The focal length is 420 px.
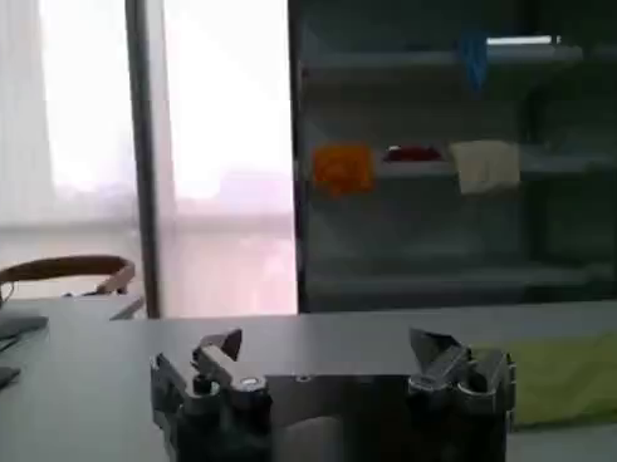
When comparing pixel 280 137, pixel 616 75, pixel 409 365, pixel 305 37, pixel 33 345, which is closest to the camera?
pixel 409 365

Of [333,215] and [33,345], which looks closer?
[33,345]

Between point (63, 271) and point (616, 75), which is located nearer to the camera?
point (616, 75)

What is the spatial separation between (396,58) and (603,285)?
0.95 metres

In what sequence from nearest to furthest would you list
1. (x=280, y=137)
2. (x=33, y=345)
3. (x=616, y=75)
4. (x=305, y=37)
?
(x=33, y=345), (x=616, y=75), (x=305, y=37), (x=280, y=137)

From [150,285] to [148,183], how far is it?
0.46 m

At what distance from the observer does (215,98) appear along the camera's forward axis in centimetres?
181.5

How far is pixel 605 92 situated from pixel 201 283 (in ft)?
5.41

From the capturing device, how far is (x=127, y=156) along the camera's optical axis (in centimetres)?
186.3

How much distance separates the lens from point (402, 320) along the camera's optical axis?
2.292 ft

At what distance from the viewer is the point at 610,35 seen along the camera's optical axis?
1219 millimetres

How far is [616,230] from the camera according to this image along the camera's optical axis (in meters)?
1.22

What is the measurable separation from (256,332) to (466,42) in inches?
44.10

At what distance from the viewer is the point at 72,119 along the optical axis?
1846 mm

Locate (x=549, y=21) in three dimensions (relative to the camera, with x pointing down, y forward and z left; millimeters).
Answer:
(-742, 1483, -856)

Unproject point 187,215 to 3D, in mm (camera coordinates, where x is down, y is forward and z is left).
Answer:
(-70, 1863, 545)

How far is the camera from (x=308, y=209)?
1.64 m

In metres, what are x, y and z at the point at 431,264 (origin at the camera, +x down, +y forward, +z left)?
(0.121, 1.500, -0.443)

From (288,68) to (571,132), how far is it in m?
1.10

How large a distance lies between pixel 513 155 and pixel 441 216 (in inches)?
16.69

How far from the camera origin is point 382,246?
1.66m

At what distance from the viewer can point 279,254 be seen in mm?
1855

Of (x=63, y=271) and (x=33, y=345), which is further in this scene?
(x=63, y=271)
